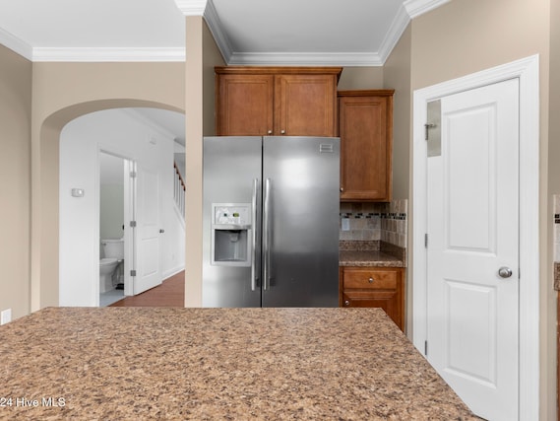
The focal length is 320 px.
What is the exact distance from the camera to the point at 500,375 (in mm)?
1864

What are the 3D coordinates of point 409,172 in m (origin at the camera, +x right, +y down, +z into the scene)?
(0.95, -0.28, 2.31)

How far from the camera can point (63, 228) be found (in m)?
3.58

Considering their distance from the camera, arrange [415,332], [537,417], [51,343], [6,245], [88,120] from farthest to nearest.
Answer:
[88,120], [6,245], [415,332], [537,417], [51,343]

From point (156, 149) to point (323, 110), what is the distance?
381cm

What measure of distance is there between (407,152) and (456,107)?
1.42ft

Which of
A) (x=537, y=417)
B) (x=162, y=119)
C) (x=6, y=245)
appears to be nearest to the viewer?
(x=537, y=417)

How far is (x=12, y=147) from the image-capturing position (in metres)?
2.87

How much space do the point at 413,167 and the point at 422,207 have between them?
0.30 meters

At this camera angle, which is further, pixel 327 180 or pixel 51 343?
pixel 327 180

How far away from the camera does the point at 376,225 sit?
9.94ft

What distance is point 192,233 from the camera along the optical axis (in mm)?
2315

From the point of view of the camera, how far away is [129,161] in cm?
485

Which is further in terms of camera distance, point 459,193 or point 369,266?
point 369,266

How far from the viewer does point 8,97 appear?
2829 mm

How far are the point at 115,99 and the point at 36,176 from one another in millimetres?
1025

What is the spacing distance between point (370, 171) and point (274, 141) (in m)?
0.96

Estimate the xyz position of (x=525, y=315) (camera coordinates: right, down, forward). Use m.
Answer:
(1.39, 0.60, 1.76)

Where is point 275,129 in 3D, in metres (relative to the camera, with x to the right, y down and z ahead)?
(-0.04, -0.66, 2.62)

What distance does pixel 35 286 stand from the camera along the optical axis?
3060 mm

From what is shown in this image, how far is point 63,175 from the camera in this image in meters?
3.57

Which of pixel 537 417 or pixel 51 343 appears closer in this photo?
pixel 51 343

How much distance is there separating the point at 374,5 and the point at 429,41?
0.49m
